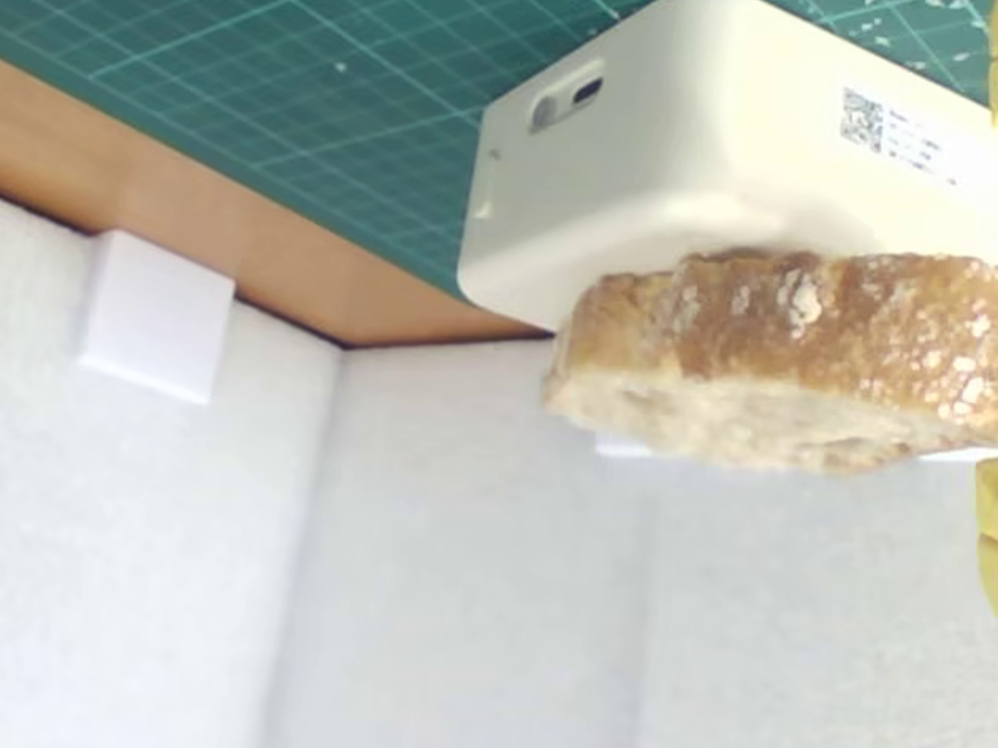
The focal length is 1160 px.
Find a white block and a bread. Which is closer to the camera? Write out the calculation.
White block: at (157, 305), depth: about 58.9 cm
Bread: at (797, 360), depth: about 25.1 cm
Compare the depths: 25.1 < 58.9
Closer: bread
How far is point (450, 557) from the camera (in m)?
0.578
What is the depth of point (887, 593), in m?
0.428
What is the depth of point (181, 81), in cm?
39.4
